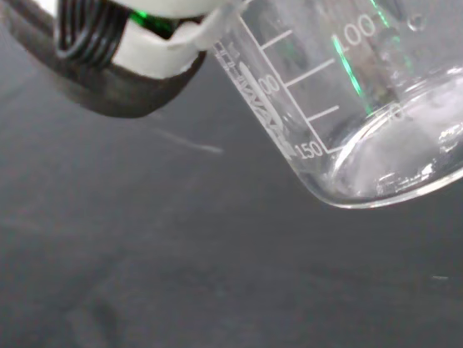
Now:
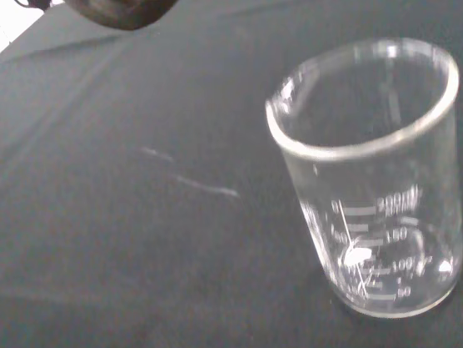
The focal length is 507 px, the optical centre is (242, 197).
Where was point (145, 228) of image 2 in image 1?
[127, 172]
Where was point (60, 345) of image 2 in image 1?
[28, 269]
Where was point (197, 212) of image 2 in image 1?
[180, 162]
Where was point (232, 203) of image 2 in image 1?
[215, 156]
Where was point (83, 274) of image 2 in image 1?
[60, 208]
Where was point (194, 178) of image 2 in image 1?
[181, 132]
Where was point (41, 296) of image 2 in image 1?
[15, 225]
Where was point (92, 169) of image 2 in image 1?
[83, 118]
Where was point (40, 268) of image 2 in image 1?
[19, 201]
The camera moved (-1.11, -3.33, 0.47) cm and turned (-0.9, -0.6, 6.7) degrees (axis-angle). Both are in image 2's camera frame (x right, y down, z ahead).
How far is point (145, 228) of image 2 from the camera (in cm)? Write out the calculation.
Match in image 1: (127, 172)
Lens distortion: small
Without the rotation = (127, 172) rotated by (0.9, 0.6, -6.7) degrees = (130, 177)
Disparity in y = 177 − 228 = -51 px
Pixels from centre = 177 − 197 = -20 px
Depth = (focal length × move down − pixels from centre × move ahead) ÷ disparity = (507 × (-3.33) − (-20) × 0.47) ÷ (-51) = (-1688.31 − (-9.4)) ÷ (-51) = -1678.91 ÷ (-51) = 32.9 cm
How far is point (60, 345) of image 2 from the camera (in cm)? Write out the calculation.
Match in image 1: (28, 269)
Lens distortion: small
Without the rotation = (28, 269) rotated by (0.9, 0.6, -6.7) degrees = (44, 285)
Disparity in y = 285 − 345 = -60 px
Pixels from centre = 285 − 197 = 88 px
Depth = (focal length × move down − pixels from centre × move ahead) ÷ disparity = (507 × (-3.33) − 88 × 0.47) ÷ (-60) = (-1688.31 − 41.36) ÷ (-60) = -1729.67 ÷ (-60) = 28.8 cm
